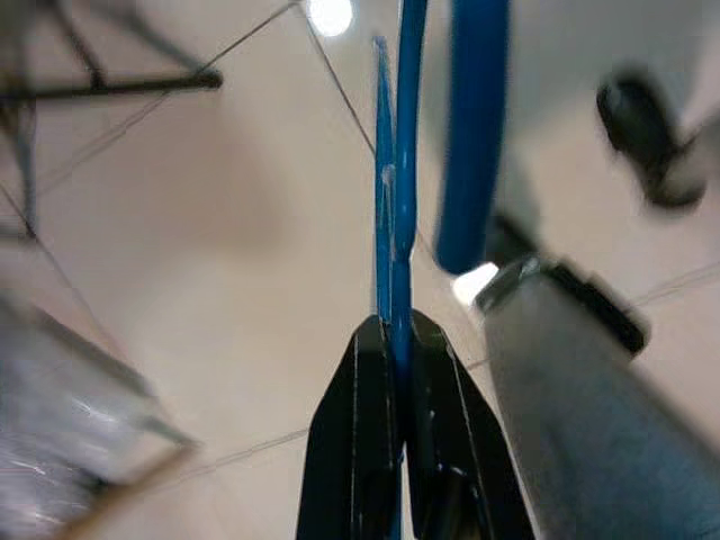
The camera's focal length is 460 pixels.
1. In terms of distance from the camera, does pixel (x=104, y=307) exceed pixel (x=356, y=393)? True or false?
true
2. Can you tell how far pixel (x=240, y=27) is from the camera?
Depth: 0.666m.
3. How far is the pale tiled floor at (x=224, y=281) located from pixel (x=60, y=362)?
My estimate is 0.412m.
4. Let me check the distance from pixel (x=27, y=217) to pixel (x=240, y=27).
Best guess: 0.572m.
